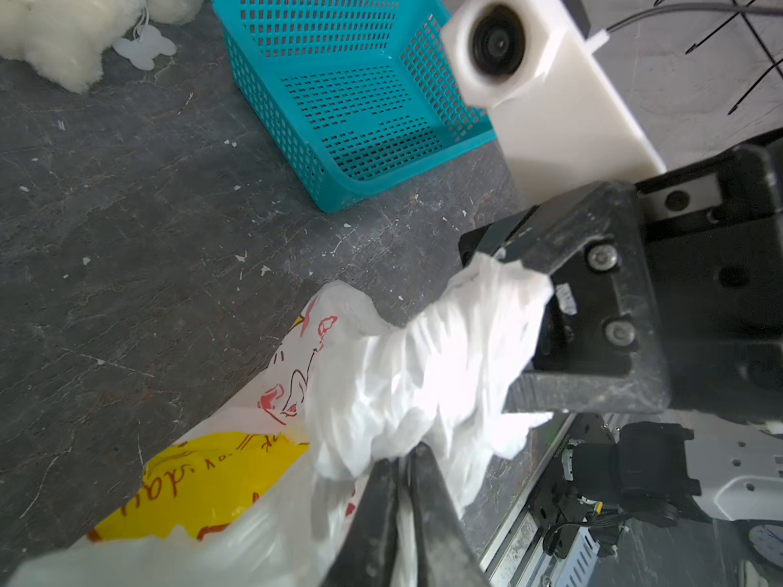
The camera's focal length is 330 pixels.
Prompt: Work out whether, in its camera frame, the gripper shifts up or down to point straight at the white bag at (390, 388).
Response: up

Prompt: Work out whether, in its camera frame, the gripper shifts up or down to point straight at the plush toy at (56, 33).
Response: up

Prompt: Is the plush toy at (56, 33) on the gripper's right or left side?
Response: left

Prompt: Along the viewing direction, how far away is the white bag in m?
Response: approximately 0.076 metres

